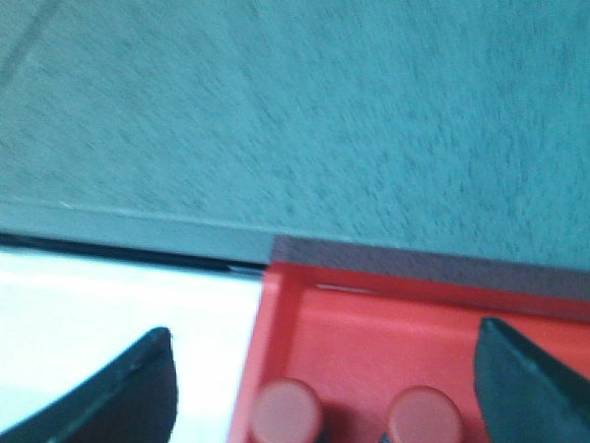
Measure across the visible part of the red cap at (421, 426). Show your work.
True span: about 3.6 cm
Edge pixels: (388, 424), (461, 430)
Span in the image = sqrt((461 - 388)^2 + (430 - 424)^2) = 73 px
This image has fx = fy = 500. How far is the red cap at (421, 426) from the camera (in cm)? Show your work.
Depth = focal length * true span / span in the image = 500 * 3.6 / 73 = 24.7 cm
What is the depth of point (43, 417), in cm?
7.9
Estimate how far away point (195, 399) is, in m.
0.344
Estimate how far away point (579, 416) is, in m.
0.076
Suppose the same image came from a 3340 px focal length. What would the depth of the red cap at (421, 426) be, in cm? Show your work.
Depth = focal length * true span / span in the image = 3340 * 3.6 / 73 = 164.7 cm
